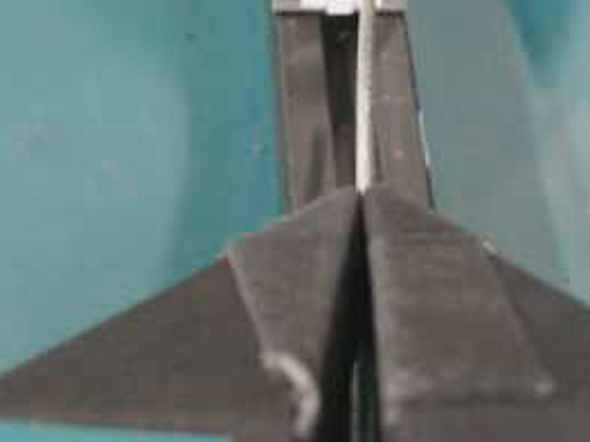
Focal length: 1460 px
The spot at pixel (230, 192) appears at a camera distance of 246 mm.
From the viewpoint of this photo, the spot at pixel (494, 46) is 271 mm away.
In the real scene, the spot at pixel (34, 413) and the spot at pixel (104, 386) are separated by 6 mm, point to point.
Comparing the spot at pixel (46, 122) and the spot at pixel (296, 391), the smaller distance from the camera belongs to the spot at pixel (296, 391).
